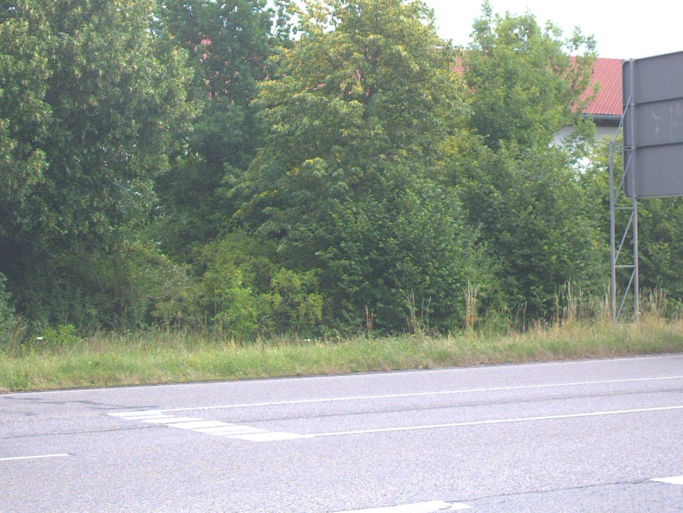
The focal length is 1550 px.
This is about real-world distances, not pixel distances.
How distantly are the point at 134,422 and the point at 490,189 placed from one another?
18.5 meters

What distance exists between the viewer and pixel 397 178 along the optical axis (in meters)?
30.1

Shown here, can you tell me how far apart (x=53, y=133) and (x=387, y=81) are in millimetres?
7776

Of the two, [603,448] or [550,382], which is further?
[550,382]

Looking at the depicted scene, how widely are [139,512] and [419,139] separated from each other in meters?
23.9

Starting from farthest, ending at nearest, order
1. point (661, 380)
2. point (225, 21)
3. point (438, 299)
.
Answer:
point (225, 21)
point (438, 299)
point (661, 380)

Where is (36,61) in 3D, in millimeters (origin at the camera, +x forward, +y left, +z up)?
(25794, 5085, 3236)

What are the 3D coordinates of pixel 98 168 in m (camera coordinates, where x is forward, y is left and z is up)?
(27.97, 4.39, 1.58)

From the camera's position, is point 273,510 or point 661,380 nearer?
point 273,510

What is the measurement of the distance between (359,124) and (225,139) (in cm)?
759

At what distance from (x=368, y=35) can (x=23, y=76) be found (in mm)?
8350

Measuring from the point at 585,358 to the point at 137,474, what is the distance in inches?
511

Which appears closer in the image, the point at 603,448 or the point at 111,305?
the point at 603,448

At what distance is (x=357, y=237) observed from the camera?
2980 centimetres

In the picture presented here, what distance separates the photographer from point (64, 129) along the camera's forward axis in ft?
89.4

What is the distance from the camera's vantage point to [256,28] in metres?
36.3

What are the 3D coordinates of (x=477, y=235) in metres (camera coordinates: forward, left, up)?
(31.07, -2.71, 0.42)

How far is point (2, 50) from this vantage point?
25881 mm

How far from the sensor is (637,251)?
3302cm

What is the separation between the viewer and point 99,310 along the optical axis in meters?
31.3

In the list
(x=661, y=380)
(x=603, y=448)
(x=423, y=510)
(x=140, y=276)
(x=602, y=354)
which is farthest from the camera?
(x=140, y=276)

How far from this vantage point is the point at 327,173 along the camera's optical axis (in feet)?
98.0

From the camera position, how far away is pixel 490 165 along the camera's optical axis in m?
33.6
